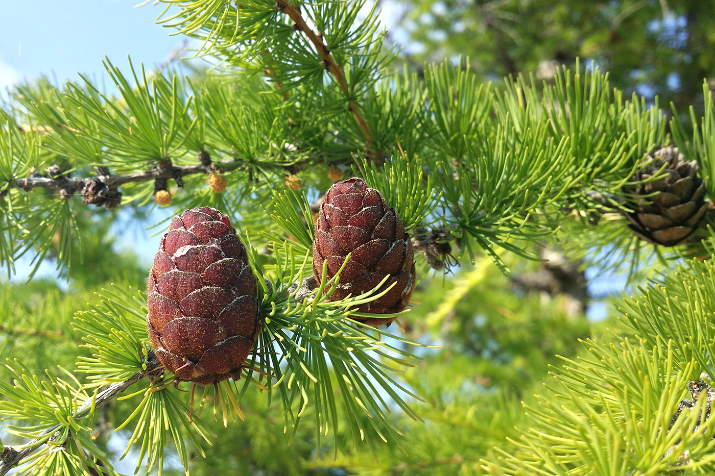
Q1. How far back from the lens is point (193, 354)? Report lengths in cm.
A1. 11.6 cm.

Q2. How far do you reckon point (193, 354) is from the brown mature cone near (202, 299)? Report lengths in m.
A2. 0.010 m.

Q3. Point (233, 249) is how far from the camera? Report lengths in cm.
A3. 12.2 cm.

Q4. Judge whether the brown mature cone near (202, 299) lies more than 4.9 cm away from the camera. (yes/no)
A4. Yes.

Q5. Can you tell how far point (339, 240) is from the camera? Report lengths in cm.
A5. 12.8 cm.

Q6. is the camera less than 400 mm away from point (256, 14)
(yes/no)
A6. Yes.

